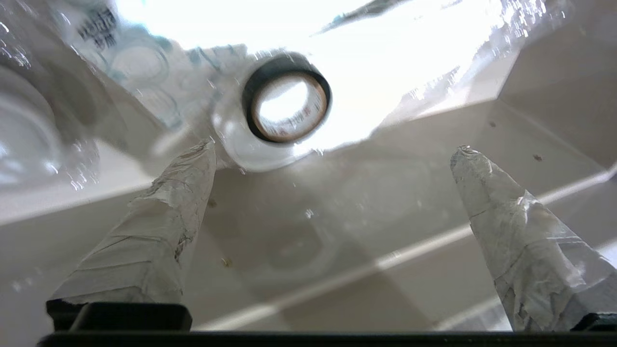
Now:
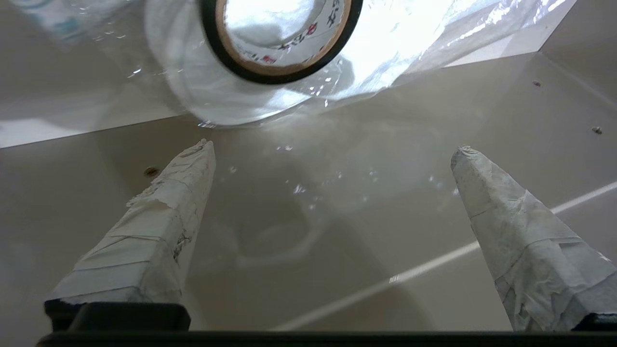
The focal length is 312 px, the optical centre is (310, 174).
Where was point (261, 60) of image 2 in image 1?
[279, 133]
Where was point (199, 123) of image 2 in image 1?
[242, 171]
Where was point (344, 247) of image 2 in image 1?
[343, 250]
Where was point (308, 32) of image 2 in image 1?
[306, 114]
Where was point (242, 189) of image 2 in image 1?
[271, 215]
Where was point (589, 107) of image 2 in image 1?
[535, 139]
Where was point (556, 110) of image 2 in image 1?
[509, 143]
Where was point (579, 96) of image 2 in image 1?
[528, 131]
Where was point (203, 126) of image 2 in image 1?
[244, 173]
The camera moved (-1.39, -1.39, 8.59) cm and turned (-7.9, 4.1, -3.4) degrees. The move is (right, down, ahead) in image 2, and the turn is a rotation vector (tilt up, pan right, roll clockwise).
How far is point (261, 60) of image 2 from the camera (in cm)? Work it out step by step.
Match in image 1: (279, 133)
Lens distortion: small
With the camera's turn undone = (279, 133) rotated by (7.9, -4.1, 3.4) degrees = (259, 85)
Disparity in y = 85 − 60 = 25 px
Pixels from centre = 85 − 174 = -89 px
Depth = (focal length × move down − pixels from centre × move ahead) / disparity = (312 × (-1.39) − (-89) × 8.59) / 25 = (-433.68 − (-764.51)) / 25 = 330.83 / 25 = 13.2 cm
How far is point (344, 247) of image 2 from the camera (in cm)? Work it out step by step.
Match in image 1: (343, 250)
Lens distortion: small
With the camera's turn undone = (343, 250) rotated by (7.9, -4.1, 3.4) degrees = (317, 207)
Disparity in y = 207 − 247 = -40 px
Pixels from centre = 207 − 174 = 33 px
Depth = (focal length × move down − pixels from centre × move ahead) / disparity = (312 × (-1.39) − 33 × 8.59) / (-40) = (-433.68 − 283.47) / (-40) = -717.15 / (-40) = 17.9 cm
